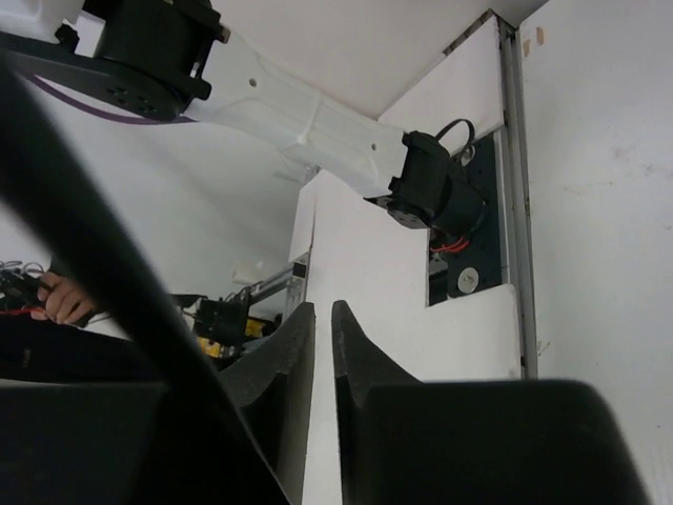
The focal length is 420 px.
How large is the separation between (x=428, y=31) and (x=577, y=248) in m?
0.426

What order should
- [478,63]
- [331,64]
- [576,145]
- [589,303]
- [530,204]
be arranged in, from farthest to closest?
[331,64]
[478,63]
[530,204]
[576,145]
[589,303]

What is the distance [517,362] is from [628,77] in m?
0.281

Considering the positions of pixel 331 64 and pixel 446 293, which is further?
pixel 331 64

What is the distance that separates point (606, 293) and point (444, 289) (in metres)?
0.191

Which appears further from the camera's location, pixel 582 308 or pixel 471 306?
pixel 471 306

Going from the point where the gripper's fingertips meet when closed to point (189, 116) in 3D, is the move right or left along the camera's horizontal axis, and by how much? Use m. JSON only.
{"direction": "left", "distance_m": 0.117}

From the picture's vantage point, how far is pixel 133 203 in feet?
4.239

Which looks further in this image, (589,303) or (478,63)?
(478,63)

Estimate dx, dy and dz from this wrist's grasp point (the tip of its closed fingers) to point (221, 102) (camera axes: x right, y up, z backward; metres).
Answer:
(-0.088, 0.141, -0.180)

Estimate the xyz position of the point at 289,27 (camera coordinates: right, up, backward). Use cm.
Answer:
(-7.6, 35.2, -63.8)

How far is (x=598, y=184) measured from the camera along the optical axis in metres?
0.371

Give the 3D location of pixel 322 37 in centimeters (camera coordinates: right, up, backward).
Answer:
(-2.6, 34.3, -64.9)

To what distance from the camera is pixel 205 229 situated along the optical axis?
141.9 cm

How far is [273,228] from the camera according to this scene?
1.393m

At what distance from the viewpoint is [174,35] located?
299mm

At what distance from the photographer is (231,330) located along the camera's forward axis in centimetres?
103.8

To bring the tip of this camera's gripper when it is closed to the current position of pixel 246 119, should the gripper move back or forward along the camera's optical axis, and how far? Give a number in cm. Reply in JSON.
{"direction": "forward", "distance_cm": 19.9}

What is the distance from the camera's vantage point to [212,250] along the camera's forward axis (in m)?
1.545

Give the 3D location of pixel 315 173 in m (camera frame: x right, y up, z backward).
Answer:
(-0.055, 0.201, -1.016)

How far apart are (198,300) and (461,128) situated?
803mm

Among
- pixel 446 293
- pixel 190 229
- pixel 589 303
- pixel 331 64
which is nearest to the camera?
pixel 589 303

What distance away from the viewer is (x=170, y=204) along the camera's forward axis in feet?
4.256

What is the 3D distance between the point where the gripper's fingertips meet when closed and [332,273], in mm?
632

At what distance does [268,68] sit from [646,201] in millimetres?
328

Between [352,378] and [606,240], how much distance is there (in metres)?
0.355

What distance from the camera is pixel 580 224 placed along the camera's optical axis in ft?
1.231
